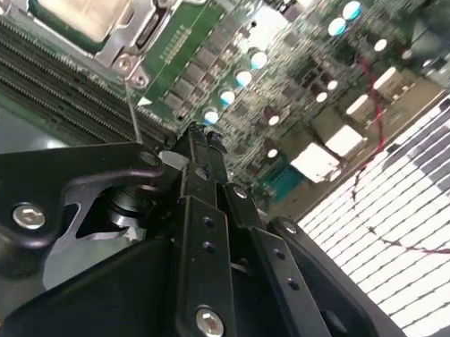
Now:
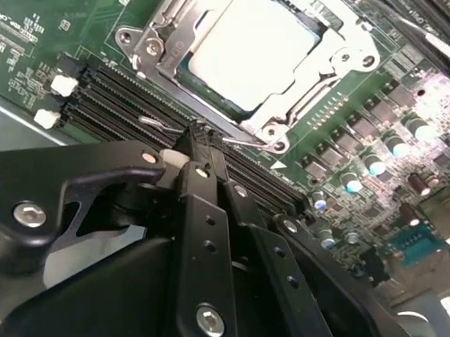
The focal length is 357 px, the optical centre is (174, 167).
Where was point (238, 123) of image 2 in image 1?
[93, 56]
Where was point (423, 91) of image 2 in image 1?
[255, 23]
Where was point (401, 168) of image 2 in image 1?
[255, 102]
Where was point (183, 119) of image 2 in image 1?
[47, 55]
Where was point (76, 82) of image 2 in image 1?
out of view
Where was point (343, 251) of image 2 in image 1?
hidden
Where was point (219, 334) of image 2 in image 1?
on the gripper
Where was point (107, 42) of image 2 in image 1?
out of view
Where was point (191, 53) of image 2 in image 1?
out of view
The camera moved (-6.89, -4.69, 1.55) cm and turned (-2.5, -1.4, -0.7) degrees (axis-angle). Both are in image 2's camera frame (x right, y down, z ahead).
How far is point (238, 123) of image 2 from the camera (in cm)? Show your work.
Same point in image 1: (93, 56)
Lens distortion: small
Corrected for the turn = (93, 56) rotated by (2.5, 1.4, 0.7) degrees = (102, 38)
Disparity in x = 102 - 238 = -136 px
Pixels from centre = 102 - 174 = -72 px
Depth = (focal length * move right - pixels from centre * move ahead) / disparity = (357 * (-6.89) - (-72) * 1.55) / (-136) = (-2459.73 - (-111.6)) / (-136) = -2348.13 / (-136) = 17.3 cm
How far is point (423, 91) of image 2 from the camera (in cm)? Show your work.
Same point in image 1: (255, 23)
Lens distortion: small
Corrected for the turn = (255, 23) rotated by (2.5, 1.4, 0.7) degrees = (268, 5)
Disparity in x = 268 - 423 = -155 px
Pixels from centre = 268 - 174 = 94 px
Depth = (focal length * move right - pixels from centre * move ahead) / disparity = (357 * (-6.89) - 94 * 1.55) / (-155) = (-2459.73 - 145.7) / (-155) = -2605.43 / (-155) = 16.8 cm
